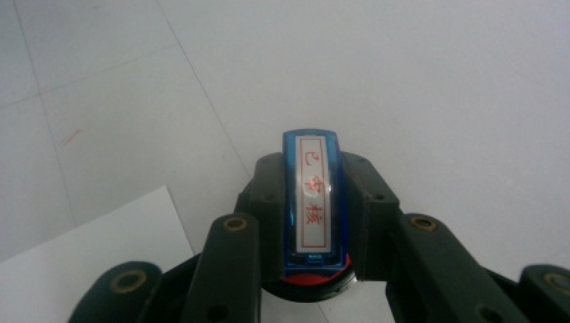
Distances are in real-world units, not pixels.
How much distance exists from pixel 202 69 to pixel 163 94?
1.19 inches

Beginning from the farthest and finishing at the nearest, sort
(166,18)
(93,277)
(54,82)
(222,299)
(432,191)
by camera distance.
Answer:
(166,18) → (54,82) → (432,191) → (93,277) → (222,299)

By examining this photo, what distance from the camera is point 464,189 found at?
0.530 feet

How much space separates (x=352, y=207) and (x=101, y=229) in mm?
132

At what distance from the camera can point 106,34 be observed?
201 mm

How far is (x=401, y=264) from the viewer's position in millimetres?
69

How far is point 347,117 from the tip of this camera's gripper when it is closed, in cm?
8.1

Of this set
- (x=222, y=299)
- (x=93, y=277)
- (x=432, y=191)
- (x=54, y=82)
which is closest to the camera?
(x=222, y=299)

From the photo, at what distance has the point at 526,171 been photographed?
0.167 meters

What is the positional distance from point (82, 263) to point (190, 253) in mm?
52

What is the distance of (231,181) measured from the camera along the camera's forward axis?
0.526 ft

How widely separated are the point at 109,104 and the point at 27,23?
97 millimetres

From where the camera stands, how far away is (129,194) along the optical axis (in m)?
0.156

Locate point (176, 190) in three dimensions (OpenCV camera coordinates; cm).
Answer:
(-5.8, 1.5, 15.8)

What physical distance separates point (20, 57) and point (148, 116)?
101 mm

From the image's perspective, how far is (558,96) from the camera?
189 mm

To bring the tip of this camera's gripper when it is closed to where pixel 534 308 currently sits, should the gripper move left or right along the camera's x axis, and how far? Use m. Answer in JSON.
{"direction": "right", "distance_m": 0.039}

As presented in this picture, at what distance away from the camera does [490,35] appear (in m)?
0.210

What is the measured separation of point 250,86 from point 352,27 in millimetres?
89

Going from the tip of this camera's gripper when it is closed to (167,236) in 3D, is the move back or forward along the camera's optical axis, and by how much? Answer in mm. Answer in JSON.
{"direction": "forward", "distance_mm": 35}

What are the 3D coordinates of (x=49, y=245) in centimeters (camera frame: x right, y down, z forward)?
(-11.7, 4.2, 14.5)

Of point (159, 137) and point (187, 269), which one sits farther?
point (159, 137)

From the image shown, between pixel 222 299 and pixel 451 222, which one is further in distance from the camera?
pixel 451 222

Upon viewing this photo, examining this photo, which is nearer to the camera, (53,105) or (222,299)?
(222,299)

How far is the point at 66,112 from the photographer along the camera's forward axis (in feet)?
0.576

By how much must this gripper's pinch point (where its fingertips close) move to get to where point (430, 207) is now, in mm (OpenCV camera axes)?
(70, 17, 44)

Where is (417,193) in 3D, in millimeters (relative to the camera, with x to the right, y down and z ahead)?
(74, 17, 160)
